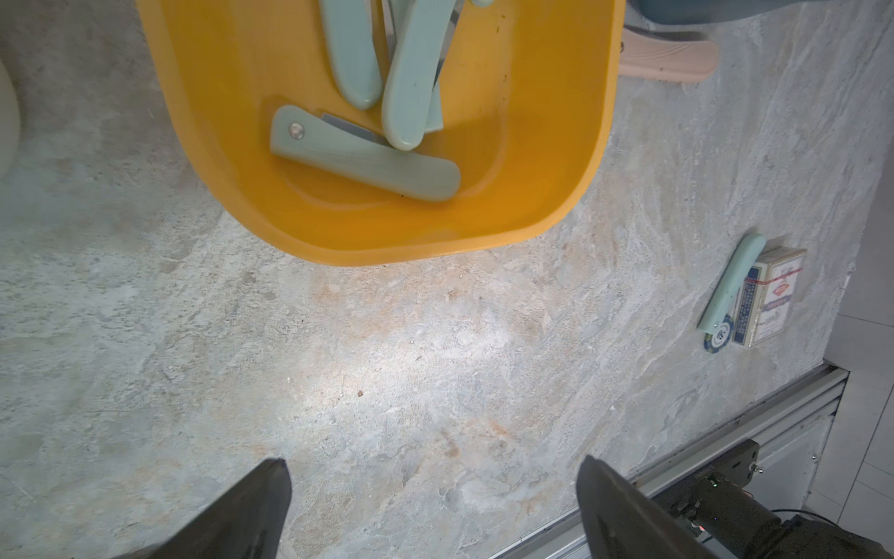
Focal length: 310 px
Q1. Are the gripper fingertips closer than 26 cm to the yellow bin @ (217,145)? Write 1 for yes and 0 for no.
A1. 1

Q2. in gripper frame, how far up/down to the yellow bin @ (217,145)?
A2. up: 8.2 cm

